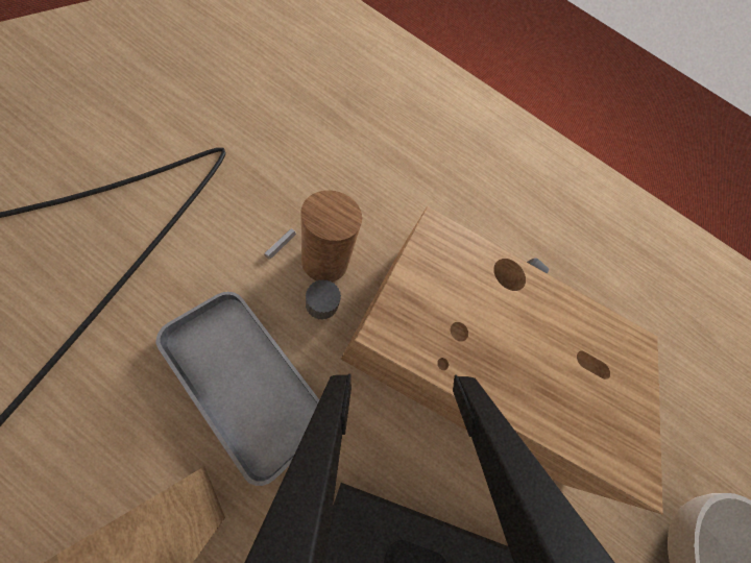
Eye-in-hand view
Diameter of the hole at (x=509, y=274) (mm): 24
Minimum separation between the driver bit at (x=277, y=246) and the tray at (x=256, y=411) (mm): 37
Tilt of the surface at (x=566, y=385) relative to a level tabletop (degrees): 0
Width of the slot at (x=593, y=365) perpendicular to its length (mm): 11
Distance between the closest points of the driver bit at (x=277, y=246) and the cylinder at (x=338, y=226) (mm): 14
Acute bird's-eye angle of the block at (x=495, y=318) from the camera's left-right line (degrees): 27
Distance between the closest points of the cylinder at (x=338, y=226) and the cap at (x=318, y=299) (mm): 6
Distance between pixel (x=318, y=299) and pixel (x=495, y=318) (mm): 116
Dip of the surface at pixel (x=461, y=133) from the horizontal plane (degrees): 0
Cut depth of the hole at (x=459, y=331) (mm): 4
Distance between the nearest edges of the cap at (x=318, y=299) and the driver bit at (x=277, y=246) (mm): 40
